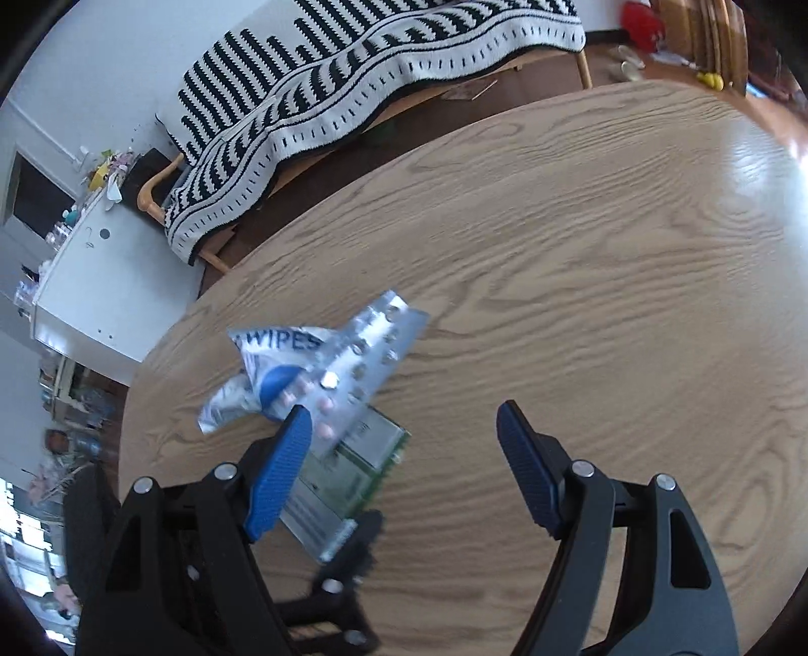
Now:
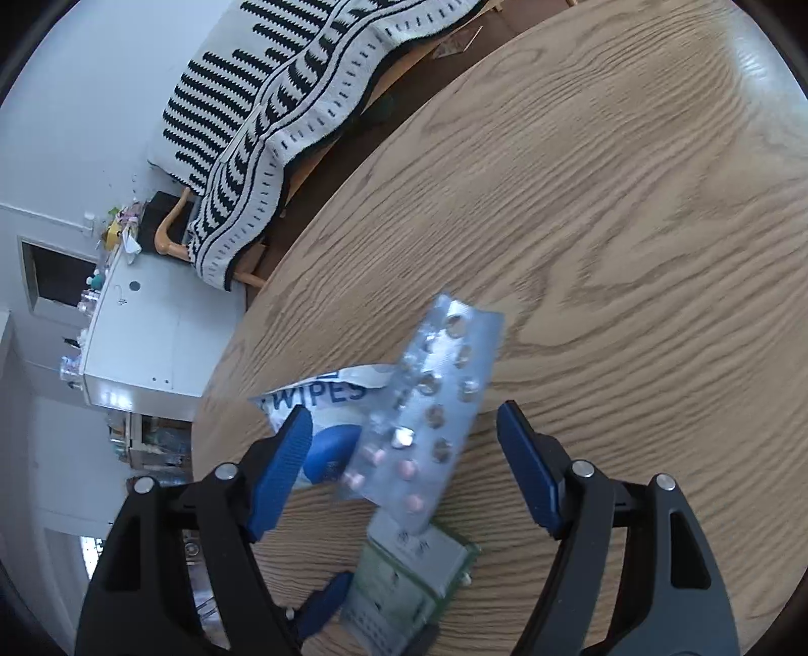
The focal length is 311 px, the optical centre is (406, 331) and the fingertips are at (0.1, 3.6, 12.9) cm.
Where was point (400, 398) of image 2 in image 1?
[337, 348]
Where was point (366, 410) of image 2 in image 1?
[316, 358]
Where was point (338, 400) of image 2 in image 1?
[297, 347]
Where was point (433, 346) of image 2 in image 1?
[372, 321]
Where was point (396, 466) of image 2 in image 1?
[319, 400]
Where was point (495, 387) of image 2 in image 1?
[412, 357]
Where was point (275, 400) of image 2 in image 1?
[248, 337]
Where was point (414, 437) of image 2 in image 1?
[338, 383]
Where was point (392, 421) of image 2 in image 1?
[326, 366]
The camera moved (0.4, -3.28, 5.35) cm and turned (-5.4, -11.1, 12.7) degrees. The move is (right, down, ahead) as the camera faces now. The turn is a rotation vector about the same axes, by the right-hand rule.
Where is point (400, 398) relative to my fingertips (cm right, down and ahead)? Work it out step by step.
Same point in image 1: (337, 348)
Lens distortion: small
Without the rotation = (337, 348) rotated by (5.4, 11.1, -12.7) degrees = (400, 327)
Disparity in y = 327 - 398 = -71 px
Pixels from centre = 327 - 331 = -4 px
Depth = (focal length * move down - pixels from centre * move ahead) / disparity = (311 * (-3.28) - (-4) * 5.35) / (-71) = (-1020.08 - (-21.4)) / (-71) = -998.68 / (-71) = 14.1 cm
Right of the camera = (x - centre x) * depth / focal length = (400 - 406) * 14.1 / 311 = -0.3 cm
Down from the camera = (y - centre y) * depth / focal length = (398 - 331) * 14.1 / 311 = 3.0 cm
From the fingertips = (right, down, depth) - fingertips = (-0.3, 3.0, 14.1) - (0.1, 3.6, 12.9) = (-0.4, -0.6, 1.2) cm
Between the fingers? maybe
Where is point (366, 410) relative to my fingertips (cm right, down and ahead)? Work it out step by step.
Same point in image 1: (316, 358)
Lens distortion: small
Without the rotation = (316, 358) rotated by (5.4, 11.1, -12.7) degrees = (383, 340)
Disparity in y = 340 - 410 = -70 px
Pixels from centre = 340 - 331 = 9 px
Depth = (focal length * move down - pixels from centre * move ahead) / disparity = (311 * (-3.28) - 9 * 5.35) / (-70) = (-1020.08 - 48.15) / (-70) = -1068.23 / (-70) = 15.3 cm
Right of the camera = (x - centre x) * depth / focal length = (366 - 406) * 15.3 / 311 = -2.0 cm
Down from the camera = (y - centre y) * depth / focal length = (410 - 331) * 15.3 / 311 = 3.9 cm
From the fingertips = (right, down, depth) - fingertips = (-2.0, 3.9, 15.3) - (0.1, 3.6, 12.9) = (-2.1, 0.3, 2.4) cm
Between the fingers? no
